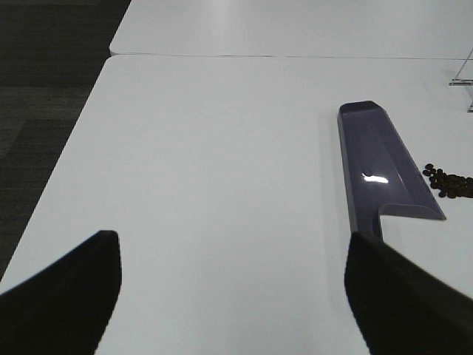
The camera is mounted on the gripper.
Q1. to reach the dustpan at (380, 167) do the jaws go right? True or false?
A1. True.

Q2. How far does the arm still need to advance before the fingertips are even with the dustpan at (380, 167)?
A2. ~32.2 centimeters.

